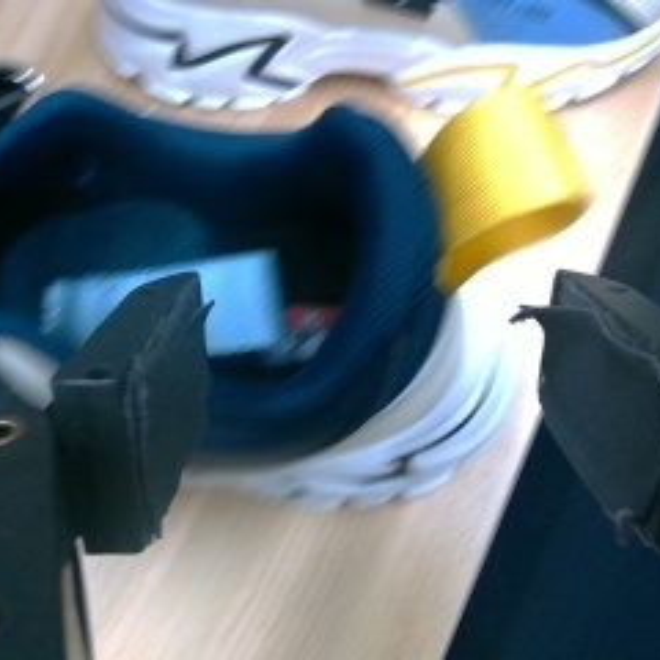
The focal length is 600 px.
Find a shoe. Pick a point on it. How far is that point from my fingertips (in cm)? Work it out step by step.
Where the fingertips would meet: pixel (389, 364), depth ≈ 11.2 cm
Shoe: pixel (221, 53), depth ≈ 21.5 cm
Forward = object depth - fingertip depth = 21.5 - 11.2 = 10.3 cm
Right of the fingertips ≈ -5.1 cm
Down from the fingertips ≈ -10.6 cm
Distance = √(forward² + right² + down²) = √(10.3² + (-5.1)² + (-10.6)²) = 15.6 cm
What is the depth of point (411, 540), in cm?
17.6
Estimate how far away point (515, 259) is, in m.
0.204
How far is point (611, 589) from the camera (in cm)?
20.2
